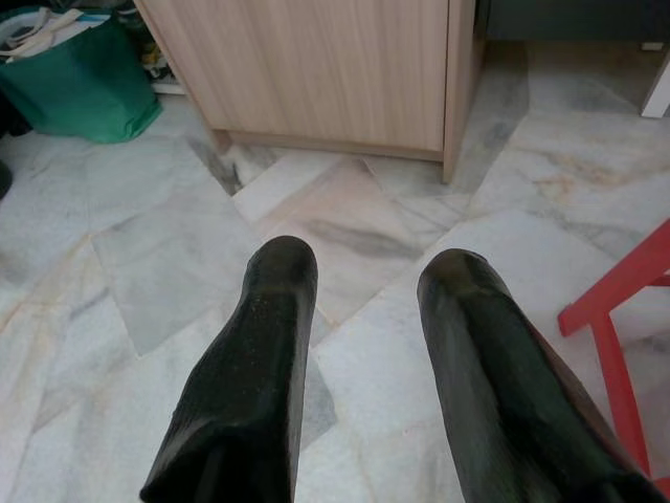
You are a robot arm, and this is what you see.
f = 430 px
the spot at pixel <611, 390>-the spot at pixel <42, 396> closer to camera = spot at pixel <611, 390>
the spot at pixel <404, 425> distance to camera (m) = 0.651
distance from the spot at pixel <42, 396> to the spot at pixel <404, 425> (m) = 0.677
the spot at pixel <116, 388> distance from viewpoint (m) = 0.779
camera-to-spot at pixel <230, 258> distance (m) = 0.891
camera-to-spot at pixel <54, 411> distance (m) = 0.778
